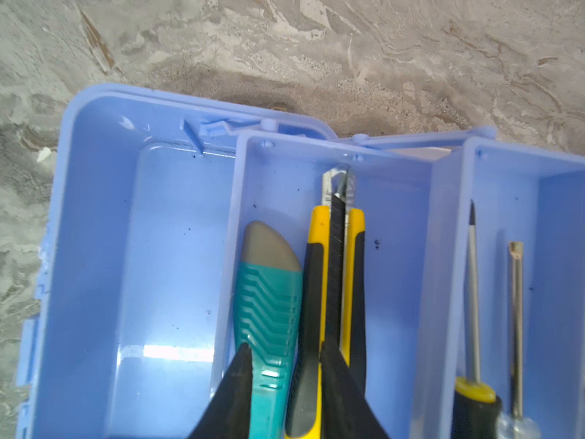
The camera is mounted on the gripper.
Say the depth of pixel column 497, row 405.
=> 10.0 centimeters
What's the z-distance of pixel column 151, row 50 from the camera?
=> 19.8 centimeters
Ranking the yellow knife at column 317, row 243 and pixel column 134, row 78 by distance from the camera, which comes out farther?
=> pixel column 134, row 78
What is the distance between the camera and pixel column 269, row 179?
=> 13.6 centimeters
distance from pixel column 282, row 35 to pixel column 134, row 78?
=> 13.1 centimeters
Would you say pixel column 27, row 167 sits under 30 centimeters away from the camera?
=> yes
